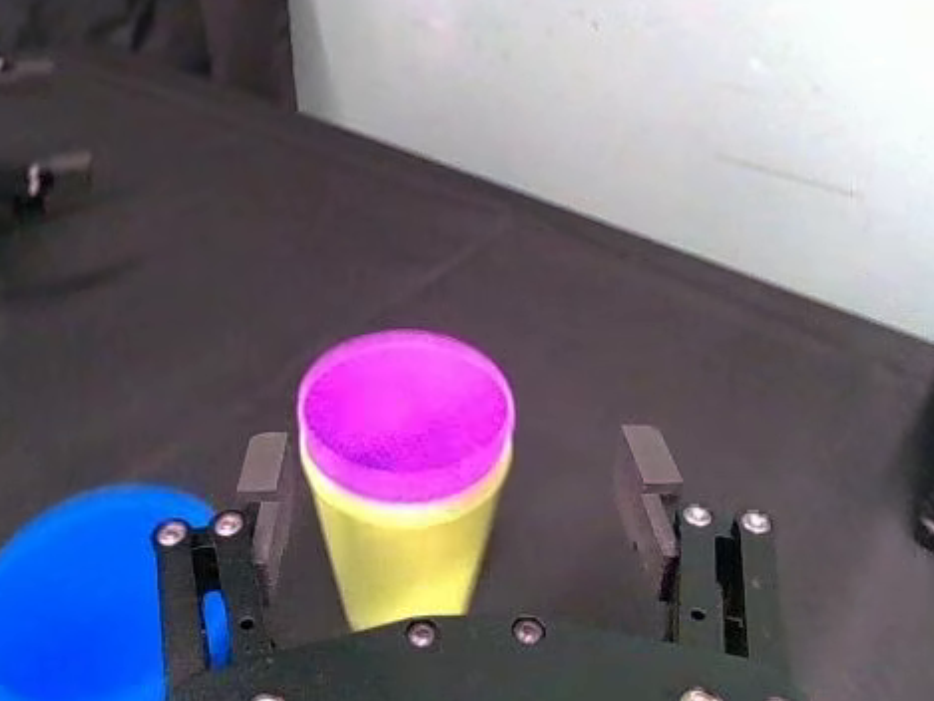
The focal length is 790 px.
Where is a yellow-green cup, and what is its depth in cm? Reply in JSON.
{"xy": [407, 411], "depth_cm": 25.3}
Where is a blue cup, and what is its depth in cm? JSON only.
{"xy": [62, 624], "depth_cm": 20.2}
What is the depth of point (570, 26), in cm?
77.0
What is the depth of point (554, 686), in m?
0.11
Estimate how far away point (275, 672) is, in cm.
11.8
